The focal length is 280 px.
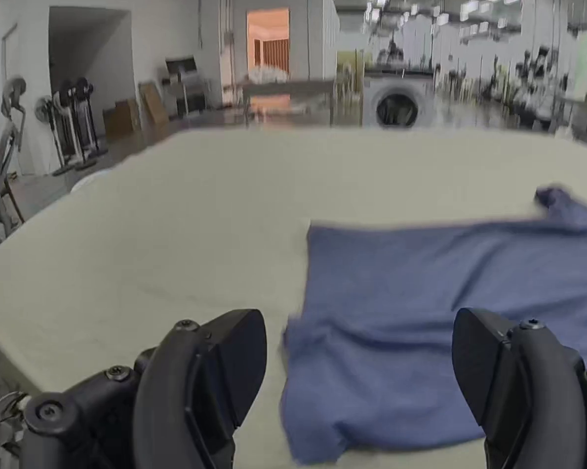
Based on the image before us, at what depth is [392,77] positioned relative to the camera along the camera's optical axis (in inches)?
72.63

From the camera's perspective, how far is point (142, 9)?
386.4 centimetres

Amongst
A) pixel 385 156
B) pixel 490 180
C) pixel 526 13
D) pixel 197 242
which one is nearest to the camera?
pixel 197 242

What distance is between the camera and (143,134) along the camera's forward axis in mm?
4418

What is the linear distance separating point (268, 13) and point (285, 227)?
746.5 cm

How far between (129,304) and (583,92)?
6.500 m

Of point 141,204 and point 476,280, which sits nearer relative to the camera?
point 476,280

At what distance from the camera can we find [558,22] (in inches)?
123.32

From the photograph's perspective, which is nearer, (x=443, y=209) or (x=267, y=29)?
(x=443, y=209)

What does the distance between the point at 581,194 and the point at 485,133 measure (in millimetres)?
627

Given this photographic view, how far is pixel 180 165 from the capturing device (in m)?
0.808

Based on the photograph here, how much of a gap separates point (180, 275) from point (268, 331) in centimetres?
16.8

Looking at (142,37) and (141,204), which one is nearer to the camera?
(141,204)

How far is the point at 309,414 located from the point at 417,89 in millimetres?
2298

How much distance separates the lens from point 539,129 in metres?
3.310

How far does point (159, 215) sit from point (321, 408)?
1.569 feet

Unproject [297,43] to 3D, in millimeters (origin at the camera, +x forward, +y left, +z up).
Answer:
(5824, 119, 4652)

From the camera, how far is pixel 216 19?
5.197 m

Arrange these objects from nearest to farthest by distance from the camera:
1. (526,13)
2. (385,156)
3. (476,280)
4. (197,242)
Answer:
(476,280) < (197,242) < (385,156) < (526,13)

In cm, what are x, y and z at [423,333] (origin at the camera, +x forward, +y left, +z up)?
(27.3, -13.4, -11.3)

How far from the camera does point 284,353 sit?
0.286m

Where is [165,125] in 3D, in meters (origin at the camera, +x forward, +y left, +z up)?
(4.931, 2.600, 1.978)

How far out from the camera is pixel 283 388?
254 mm
